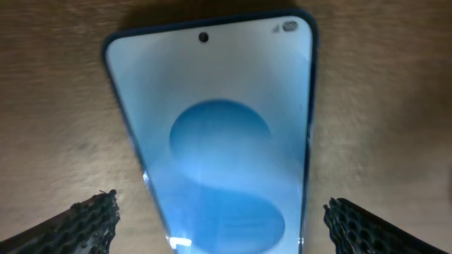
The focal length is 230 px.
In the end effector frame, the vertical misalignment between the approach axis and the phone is 0.052 metres up.
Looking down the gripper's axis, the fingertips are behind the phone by 0.013 metres.
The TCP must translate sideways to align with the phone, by 0.004 metres left.
